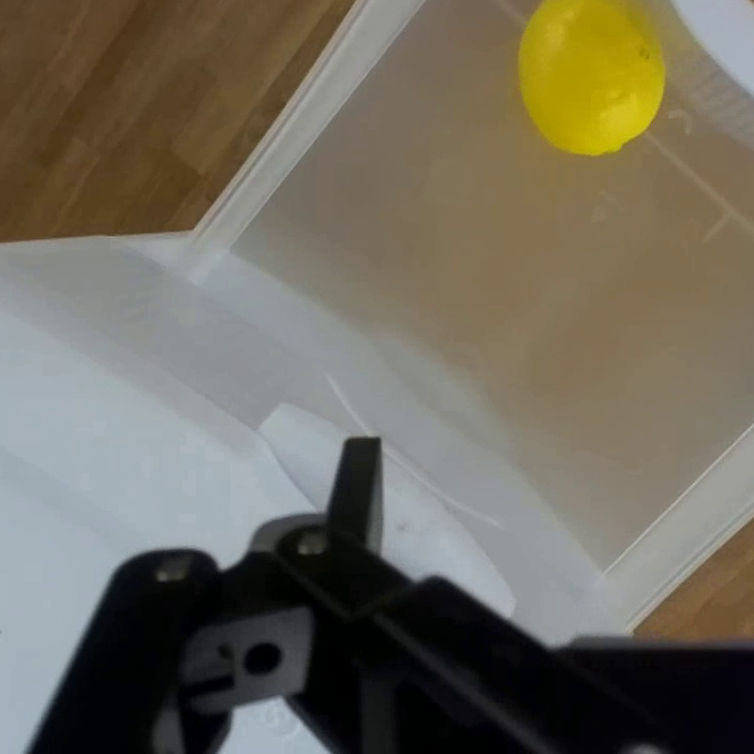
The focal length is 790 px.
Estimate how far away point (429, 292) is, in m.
0.35
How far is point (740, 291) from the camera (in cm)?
34.0
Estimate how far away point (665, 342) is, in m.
0.35
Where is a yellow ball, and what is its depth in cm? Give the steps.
Position in the image: (589, 39)
Endpoints: (519, 68), (663, 68)
Size in pixels = 663 - 519 = 144 px
Actual size ~ 5.1 cm
Distance = focal length * actual size / size in pixels = 790 * 5.1 / 144 = 28.0 cm
